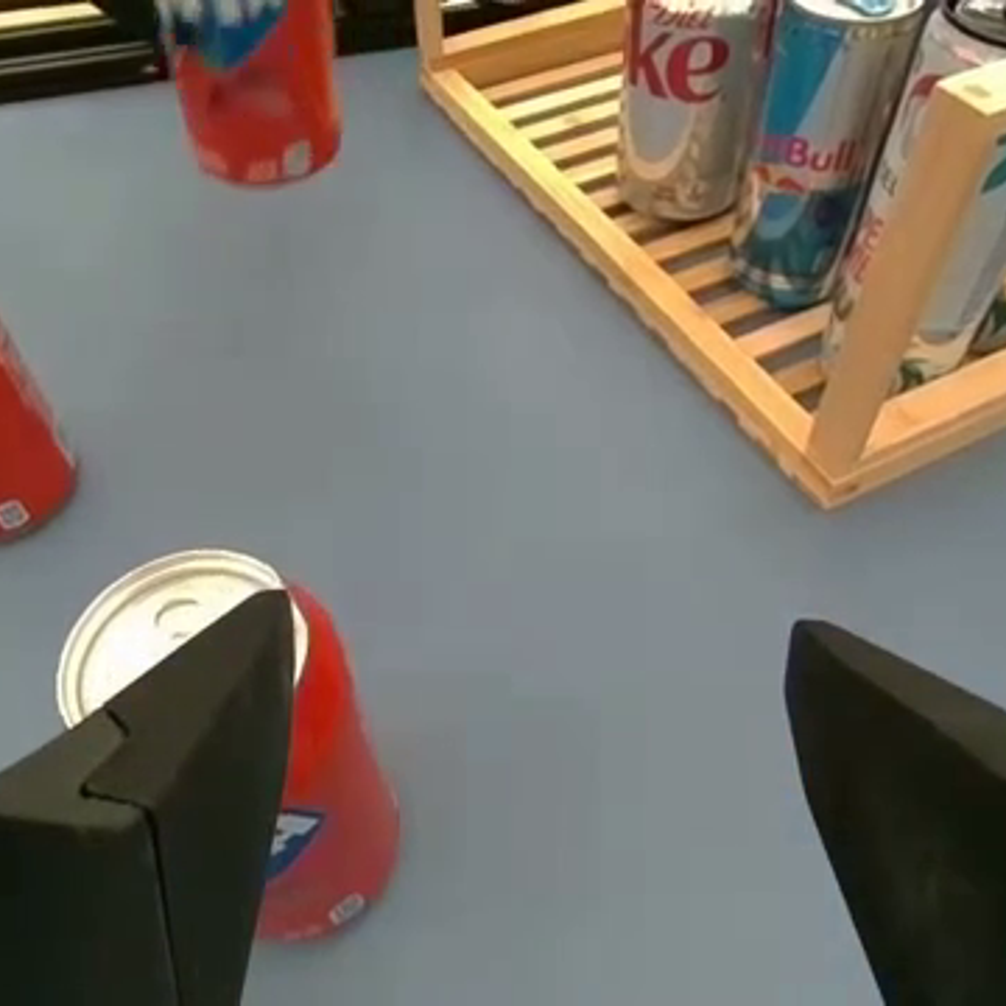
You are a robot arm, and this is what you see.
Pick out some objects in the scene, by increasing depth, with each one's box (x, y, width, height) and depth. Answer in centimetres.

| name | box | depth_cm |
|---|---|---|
| red soda can | [56, 551, 344, 391] | 22.8 |
| blue Red Bull can | [732, 0, 196, 310] | 34.4 |
| red soda can | [168, 0, 173, 184] | 34.8 |
| silver Coke can | [618, 0, 156, 221] | 41.0 |

